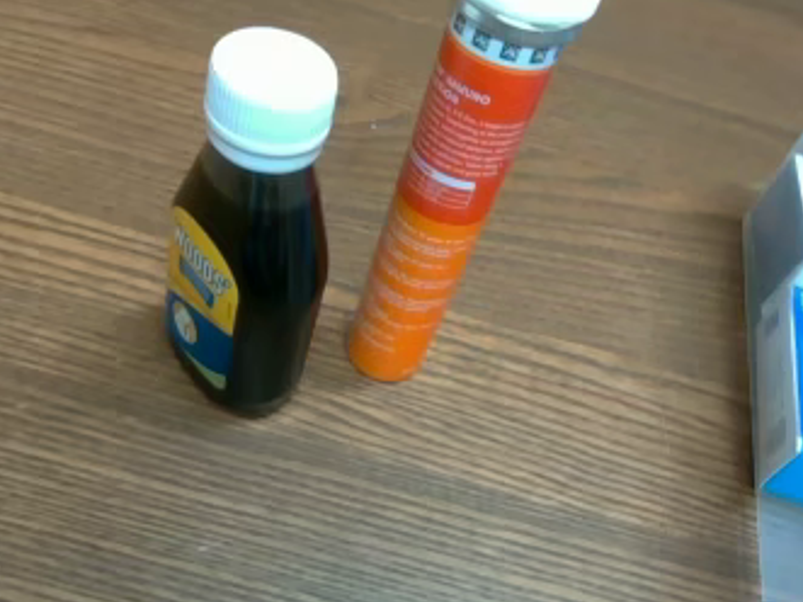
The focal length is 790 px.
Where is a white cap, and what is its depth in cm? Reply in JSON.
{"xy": [270, 95], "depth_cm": 17.2}
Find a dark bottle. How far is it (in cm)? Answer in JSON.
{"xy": [248, 241], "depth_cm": 19.9}
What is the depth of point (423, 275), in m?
0.230
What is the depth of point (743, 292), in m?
0.344
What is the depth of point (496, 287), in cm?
31.3
